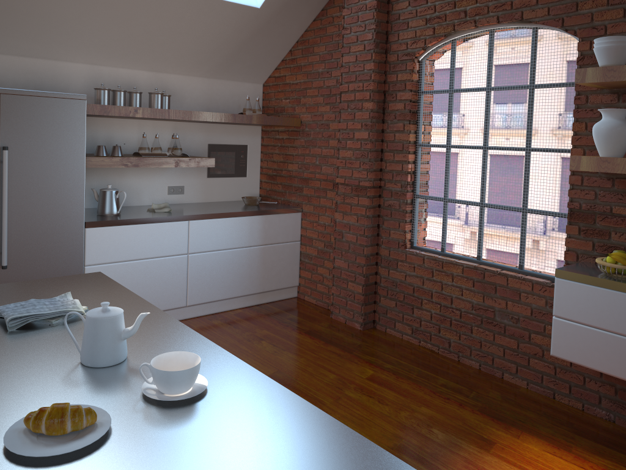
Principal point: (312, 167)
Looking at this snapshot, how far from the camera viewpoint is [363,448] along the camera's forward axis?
1.07m

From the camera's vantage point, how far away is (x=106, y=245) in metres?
3.95

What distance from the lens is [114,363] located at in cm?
140

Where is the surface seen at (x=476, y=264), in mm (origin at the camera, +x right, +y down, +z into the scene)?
(1135, 671, 3733)

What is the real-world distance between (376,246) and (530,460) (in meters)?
1.99

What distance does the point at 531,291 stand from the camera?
337 centimetres

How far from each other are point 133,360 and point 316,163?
3602 millimetres

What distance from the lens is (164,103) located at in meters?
4.53

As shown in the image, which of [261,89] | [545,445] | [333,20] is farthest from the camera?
[261,89]

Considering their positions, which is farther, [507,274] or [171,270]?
[171,270]

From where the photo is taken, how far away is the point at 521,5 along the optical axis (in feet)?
11.2

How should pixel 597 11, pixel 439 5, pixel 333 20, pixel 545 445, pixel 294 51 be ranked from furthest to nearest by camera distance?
pixel 294 51 > pixel 333 20 > pixel 439 5 > pixel 597 11 > pixel 545 445

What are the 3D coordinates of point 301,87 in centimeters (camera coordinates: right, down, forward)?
(-11, -76, 512)

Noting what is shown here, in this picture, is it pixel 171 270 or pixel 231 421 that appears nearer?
pixel 231 421

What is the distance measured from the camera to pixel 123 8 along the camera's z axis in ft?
13.4

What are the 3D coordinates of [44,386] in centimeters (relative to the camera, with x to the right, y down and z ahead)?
(-64, 52, 128)

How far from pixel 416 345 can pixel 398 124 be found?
1.68 meters

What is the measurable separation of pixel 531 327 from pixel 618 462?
871 millimetres

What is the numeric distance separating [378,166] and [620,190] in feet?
5.85

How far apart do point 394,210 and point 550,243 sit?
11.4ft

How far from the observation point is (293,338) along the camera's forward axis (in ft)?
13.5

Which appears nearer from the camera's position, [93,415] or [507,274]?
[93,415]

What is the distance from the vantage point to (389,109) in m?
4.26
